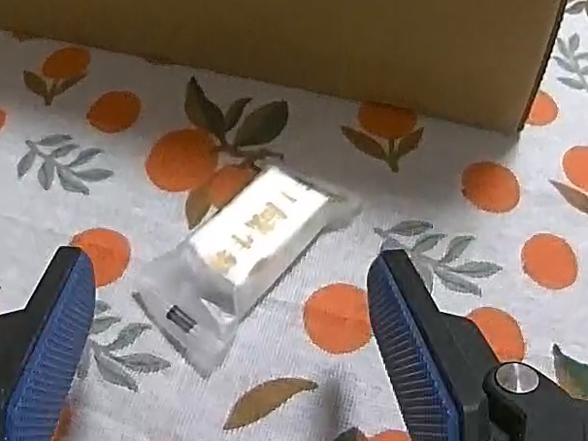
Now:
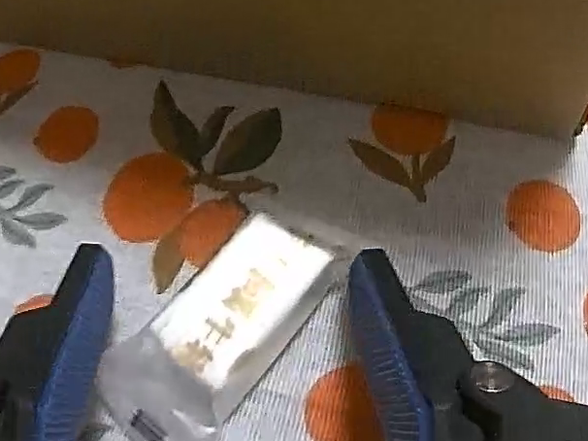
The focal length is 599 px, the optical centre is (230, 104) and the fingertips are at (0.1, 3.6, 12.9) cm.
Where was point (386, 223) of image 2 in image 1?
[367, 184]
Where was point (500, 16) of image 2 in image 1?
[455, 33]
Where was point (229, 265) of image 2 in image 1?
[248, 202]
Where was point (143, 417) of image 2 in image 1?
[177, 310]
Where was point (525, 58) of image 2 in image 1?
[473, 73]
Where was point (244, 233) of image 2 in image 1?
[258, 182]
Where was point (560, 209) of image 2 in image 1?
[504, 183]
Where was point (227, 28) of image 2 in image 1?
[250, 34]
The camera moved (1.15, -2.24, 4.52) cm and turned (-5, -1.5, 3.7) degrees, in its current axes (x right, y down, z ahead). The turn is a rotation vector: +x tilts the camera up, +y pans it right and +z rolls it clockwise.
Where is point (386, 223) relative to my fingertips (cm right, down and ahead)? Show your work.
Match in image 1: (367, 184)
Lens distortion: small
With the camera's turn undone = (367, 184) rotated by (5, 1.5, -3.7) degrees = (386, 122)
Parallax in y = 122 - 223 = -101 px
Pixels from centre = 122 - 104 = 18 px
Depth = (focal length * move down - pixels from centre * move ahead) / parallax = (599 * (-2.24) - 18 * 4.52) / (-101) = (-1341.76 - 81.36) / (-101) = -1423.12 / (-101) = 14.1 cm
Right of the camera: about 3.8 cm
Down from the camera: about 2.9 cm
From the fingertips = (right, down, depth) - fingertips = (3.8, 2.9, 14.1) - (0.1, 3.6, 12.9) = (3.7, -0.7, 1.2) cm
Is that point where the fingertips would close? maybe
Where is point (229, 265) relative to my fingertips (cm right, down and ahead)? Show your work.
Match in image 1: (248, 202)
Lens distortion: small
With the camera's turn undone = (248, 202) rotated by (5, 1.5, -3.7) degrees = (268, 147)
Parallax in y = 147 - 265 = -118 px
Pixels from centre = 147 - 104 = 43 px
Depth = (focal length * move down - pixels from centre * move ahead) / parallax = (599 * (-2.24) - 43 * 4.52) / (-118) = (-1341.76 - 194.36) / (-118) = -1536.12 / (-118) = 13.0 cm
Right of the camera = (x - centre x) * depth / focal length = (229 - 230) * 13.0 / 599 = 0.0 cm
Down from the camera = (y - centre y) * depth / focal length = (265 - 104) * 13.0 / 599 = 3.5 cm
From the fingertips = (right, down, depth) - fingertips = (0.0, 3.5, 13.0) - (0.1, 3.6, 12.9) = (-0.1, -0.1, 0.1) cm
Is that point where the fingertips would close? yes
